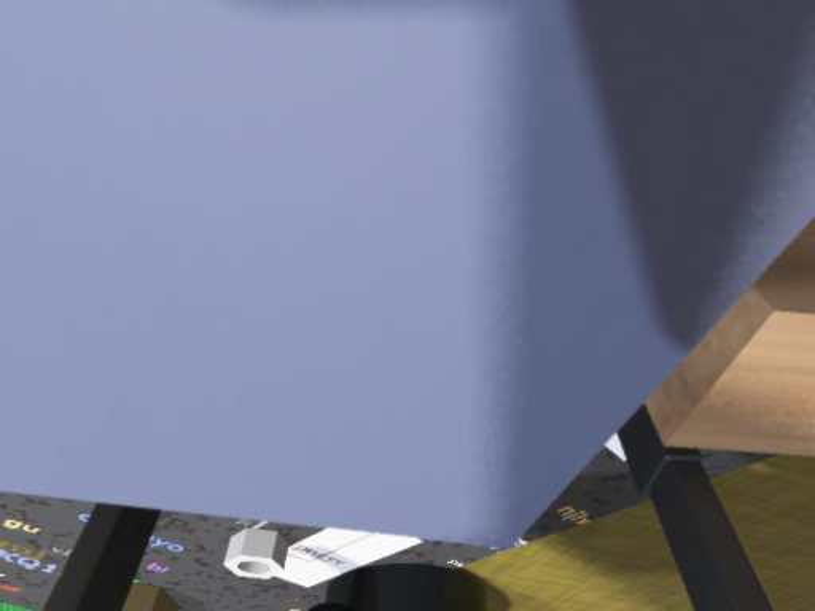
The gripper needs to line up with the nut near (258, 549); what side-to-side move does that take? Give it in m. 0.055 meters to the left
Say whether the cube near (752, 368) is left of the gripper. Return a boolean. false
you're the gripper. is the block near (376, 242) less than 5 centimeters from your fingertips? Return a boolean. false
